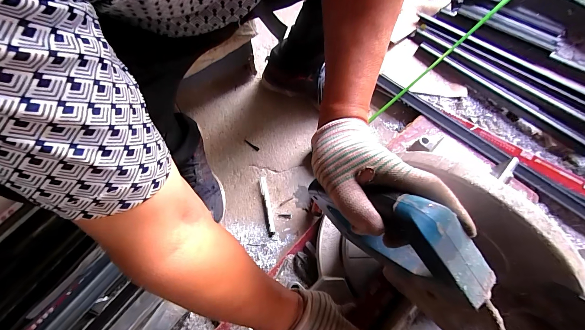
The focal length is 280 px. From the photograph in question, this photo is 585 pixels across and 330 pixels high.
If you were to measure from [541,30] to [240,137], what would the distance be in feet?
2.863

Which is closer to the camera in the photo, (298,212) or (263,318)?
(263,318)

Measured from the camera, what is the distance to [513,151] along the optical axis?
0.671 m

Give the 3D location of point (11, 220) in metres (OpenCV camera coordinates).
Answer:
(-0.630, 0.124, 0.609)

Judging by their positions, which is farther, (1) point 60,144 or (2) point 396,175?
(2) point 396,175

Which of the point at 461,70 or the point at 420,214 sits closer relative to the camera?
the point at 420,214

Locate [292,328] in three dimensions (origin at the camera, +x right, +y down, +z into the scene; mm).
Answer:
(-1, 224, 385)

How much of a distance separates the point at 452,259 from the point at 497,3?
2.862ft

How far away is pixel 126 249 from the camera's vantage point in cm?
21.4

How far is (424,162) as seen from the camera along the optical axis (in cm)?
31.8

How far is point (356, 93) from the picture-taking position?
305 millimetres

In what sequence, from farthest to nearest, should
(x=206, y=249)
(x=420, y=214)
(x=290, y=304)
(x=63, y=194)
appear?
1. (x=290, y=304)
2. (x=206, y=249)
3. (x=420, y=214)
4. (x=63, y=194)

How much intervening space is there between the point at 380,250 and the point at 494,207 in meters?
0.122

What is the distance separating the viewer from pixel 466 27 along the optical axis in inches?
29.74

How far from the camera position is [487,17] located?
2.414 ft

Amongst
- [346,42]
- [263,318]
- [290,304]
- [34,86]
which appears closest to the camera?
[34,86]

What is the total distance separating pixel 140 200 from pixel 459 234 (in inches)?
9.84

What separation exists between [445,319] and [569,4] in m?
0.930

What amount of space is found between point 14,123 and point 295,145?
0.591m

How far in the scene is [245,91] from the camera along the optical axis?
2.518 ft

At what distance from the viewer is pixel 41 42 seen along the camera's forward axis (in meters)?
0.130

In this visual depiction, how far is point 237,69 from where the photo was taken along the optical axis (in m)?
0.786

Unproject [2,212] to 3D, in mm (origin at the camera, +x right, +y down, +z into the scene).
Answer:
(-658, 108, 616)
